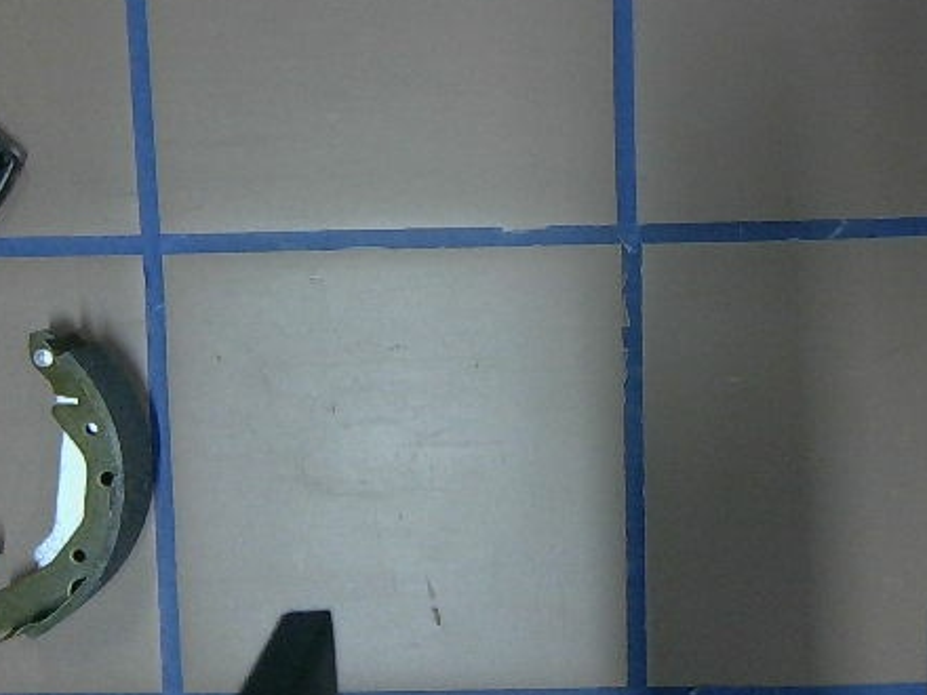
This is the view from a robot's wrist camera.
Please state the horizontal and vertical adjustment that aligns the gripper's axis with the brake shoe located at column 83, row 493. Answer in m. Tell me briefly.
It's 0.247 meters to the left and 0.087 meters down.
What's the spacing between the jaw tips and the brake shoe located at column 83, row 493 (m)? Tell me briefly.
approx 0.409 meters
